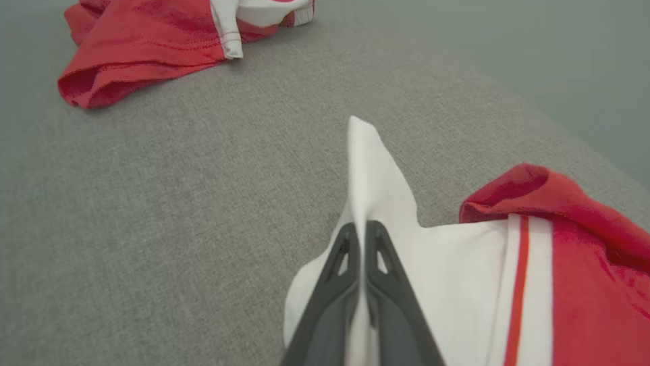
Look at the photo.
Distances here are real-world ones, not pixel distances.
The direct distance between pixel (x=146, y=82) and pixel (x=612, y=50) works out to 589 millimeters.
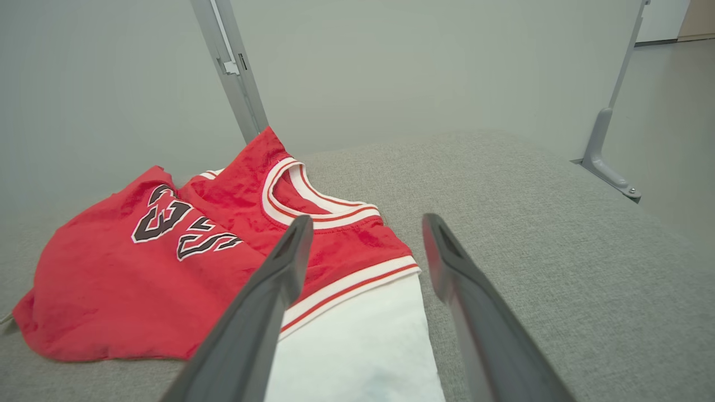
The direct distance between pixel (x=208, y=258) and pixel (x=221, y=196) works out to 103 millimeters.
